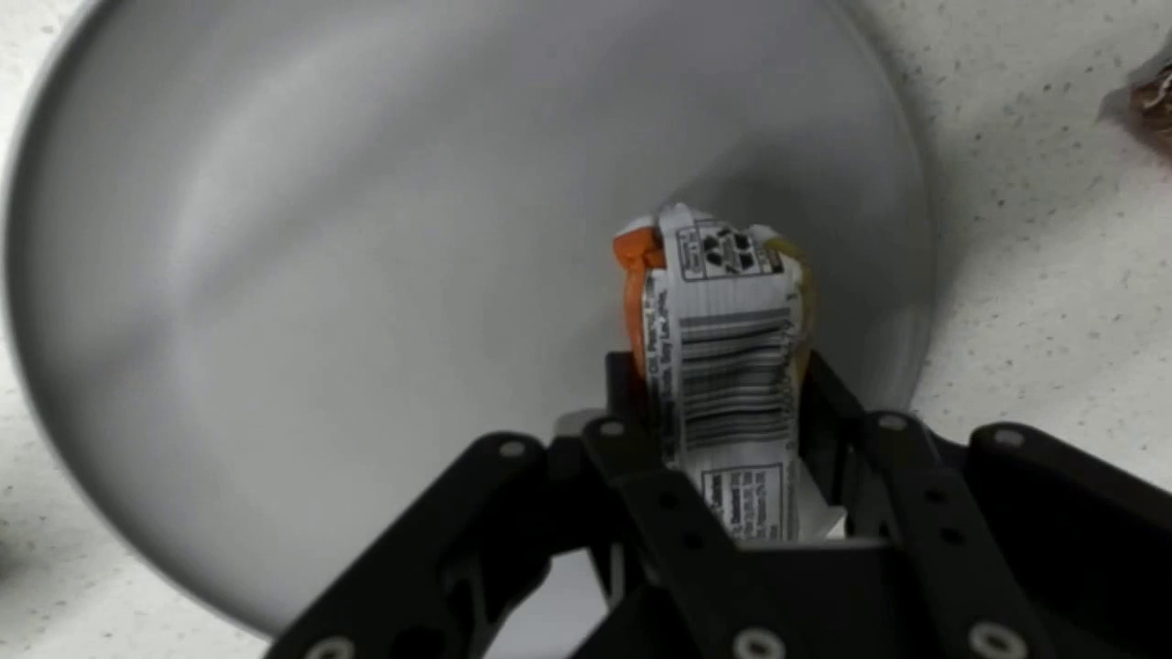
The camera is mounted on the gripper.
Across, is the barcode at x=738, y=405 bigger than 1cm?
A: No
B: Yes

B

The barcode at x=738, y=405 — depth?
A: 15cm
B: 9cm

A

